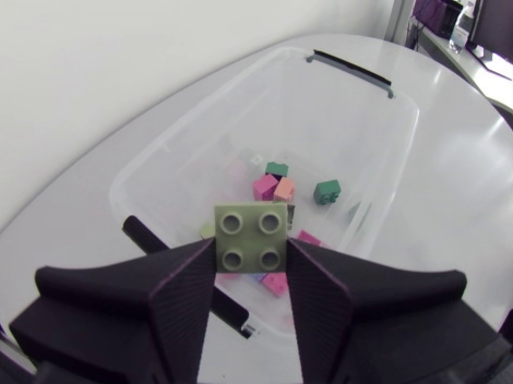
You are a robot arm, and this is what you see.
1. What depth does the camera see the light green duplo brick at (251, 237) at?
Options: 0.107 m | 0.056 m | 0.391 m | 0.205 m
0.107 m
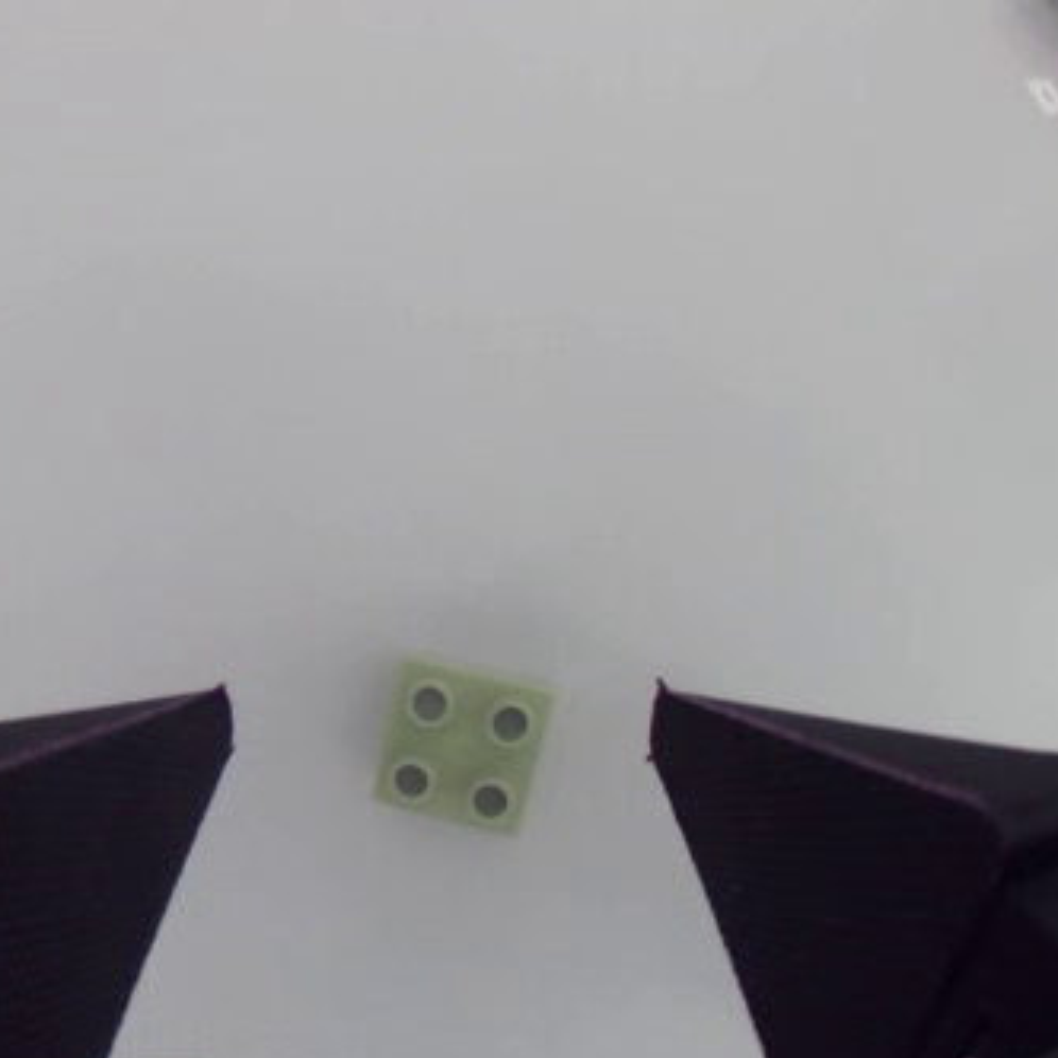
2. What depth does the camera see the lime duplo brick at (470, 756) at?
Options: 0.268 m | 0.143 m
0.143 m
